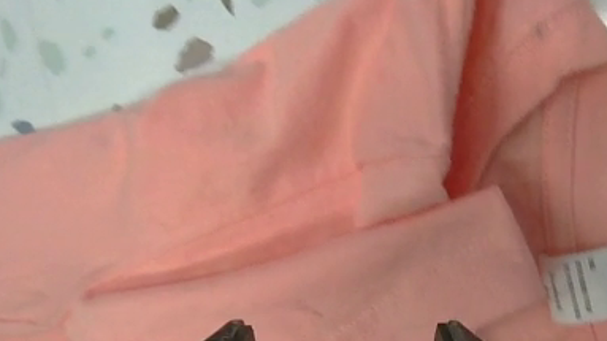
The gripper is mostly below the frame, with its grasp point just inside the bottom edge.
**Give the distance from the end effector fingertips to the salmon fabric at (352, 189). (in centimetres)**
11.1 centimetres

